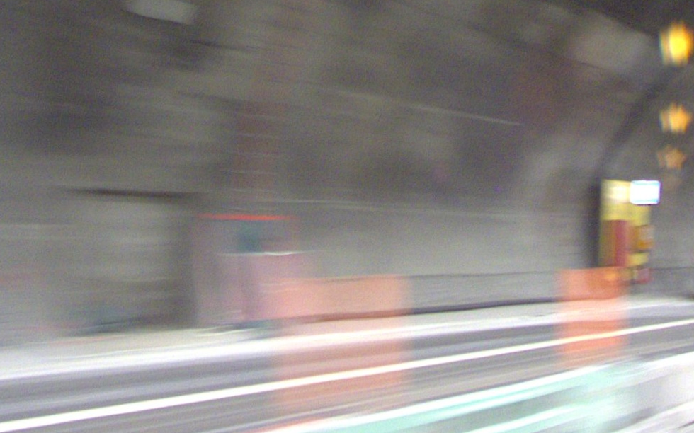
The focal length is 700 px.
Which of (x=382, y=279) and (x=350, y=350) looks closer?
(x=350, y=350)

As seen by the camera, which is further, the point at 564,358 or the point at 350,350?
the point at 350,350

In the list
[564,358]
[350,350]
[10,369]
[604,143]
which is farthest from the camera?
[604,143]

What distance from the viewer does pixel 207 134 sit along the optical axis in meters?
11.1

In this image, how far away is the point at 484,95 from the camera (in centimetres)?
1466

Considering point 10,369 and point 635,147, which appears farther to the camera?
point 635,147

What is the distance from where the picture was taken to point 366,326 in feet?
38.2

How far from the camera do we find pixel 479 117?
49.1 feet

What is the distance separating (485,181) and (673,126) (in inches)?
299

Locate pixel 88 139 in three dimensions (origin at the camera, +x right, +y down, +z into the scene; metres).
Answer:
(-3.65, -1.05, 9.90)

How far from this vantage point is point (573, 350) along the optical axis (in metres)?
9.70

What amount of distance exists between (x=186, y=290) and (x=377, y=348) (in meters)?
3.36

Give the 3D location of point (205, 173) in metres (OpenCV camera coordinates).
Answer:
(-2.26, -0.65, 11.21)

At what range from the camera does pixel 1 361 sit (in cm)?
797

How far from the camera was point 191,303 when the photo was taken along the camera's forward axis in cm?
1113

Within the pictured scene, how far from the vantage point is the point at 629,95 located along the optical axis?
17.6m

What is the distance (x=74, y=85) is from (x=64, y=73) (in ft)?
0.64

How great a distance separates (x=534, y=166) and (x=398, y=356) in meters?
9.10

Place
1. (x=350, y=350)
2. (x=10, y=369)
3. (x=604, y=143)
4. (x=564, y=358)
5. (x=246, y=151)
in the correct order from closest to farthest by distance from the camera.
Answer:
(x=10, y=369), (x=564, y=358), (x=350, y=350), (x=246, y=151), (x=604, y=143)

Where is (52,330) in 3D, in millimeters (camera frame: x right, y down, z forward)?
(-3974, 1475, 9358)

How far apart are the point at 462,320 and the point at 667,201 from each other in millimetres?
11948

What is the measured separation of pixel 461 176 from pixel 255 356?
25.2 ft

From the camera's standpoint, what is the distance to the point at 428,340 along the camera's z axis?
34.7ft
